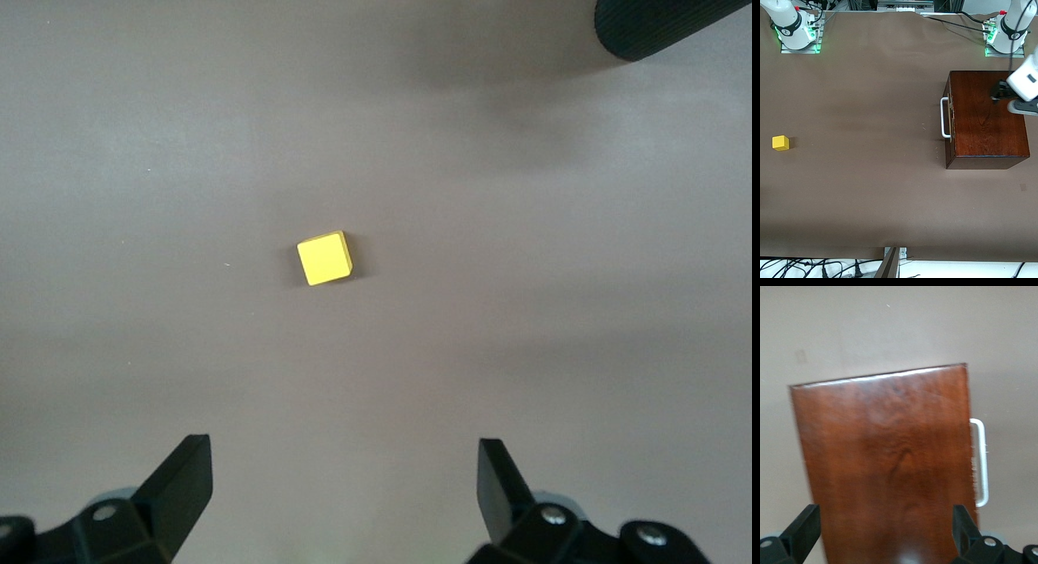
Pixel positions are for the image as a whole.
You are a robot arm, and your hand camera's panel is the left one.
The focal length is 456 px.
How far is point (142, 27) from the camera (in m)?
0.508
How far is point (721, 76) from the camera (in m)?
0.515
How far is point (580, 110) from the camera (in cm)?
52.3
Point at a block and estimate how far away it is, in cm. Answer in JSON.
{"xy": [323, 258], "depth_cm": 50.9}
